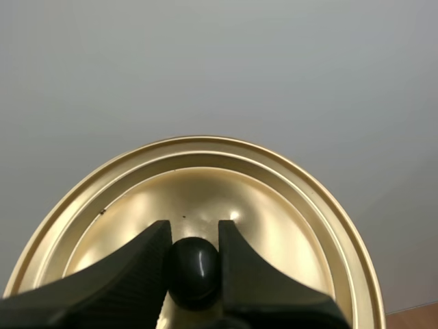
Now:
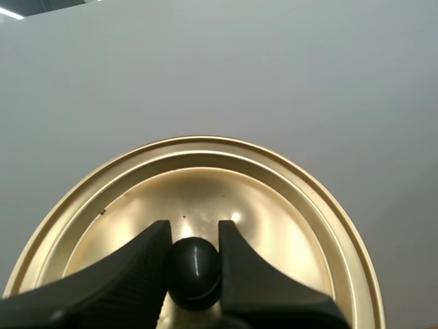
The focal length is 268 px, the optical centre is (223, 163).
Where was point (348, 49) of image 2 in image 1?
[369, 20]
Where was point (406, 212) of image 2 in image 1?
[398, 204]
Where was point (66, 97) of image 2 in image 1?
[24, 44]
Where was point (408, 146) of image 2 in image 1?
[412, 136]
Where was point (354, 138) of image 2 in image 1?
[361, 124]
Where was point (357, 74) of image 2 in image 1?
[375, 51]
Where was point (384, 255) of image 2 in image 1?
[371, 246]
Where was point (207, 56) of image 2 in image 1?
[210, 10]
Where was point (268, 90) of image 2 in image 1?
[277, 60]
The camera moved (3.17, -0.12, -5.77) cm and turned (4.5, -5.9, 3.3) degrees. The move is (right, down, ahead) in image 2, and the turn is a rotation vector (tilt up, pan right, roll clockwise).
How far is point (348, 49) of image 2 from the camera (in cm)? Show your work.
Same point in image 1: (369, 20)
Lens distortion: small
Corrected for the turn = (369, 20) rotated by (-4.5, 5.9, -3.3) degrees = (392, 29)
Parallax in x = 392 − 348 = 44 px
Pixels from centre = 392 − 223 = 169 px
Depth = (focal length × move right − pixels from centre × move ahead) ÷ parallax = (268 × 3.17 − 169 × (-5.77)) ÷ 44 = (849.56 − (-975.13)) ÷ 44 = 1824.69 ÷ 44 = 41.5 cm
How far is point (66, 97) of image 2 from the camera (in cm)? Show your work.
Same point in image 1: (24, 44)
Lens distortion: small
Corrected for the turn = (24, 44) rotated by (-4.5, 5.9, -3.3) degrees = (63, 85)
Parallax in y = 85 − 97 = -12 px
Pixels from centre = 85 − 163 = -78 px
Depth = (focal length × move down − pixels from centre × move ahead) ÷ parallax = (268 × (-0.12) − (-78) × (-5.77)) ÷ (-12) = (-32.16 − 450.06) ÷ (-12) = -482.22 ÷ (-12) = 40.2 cm
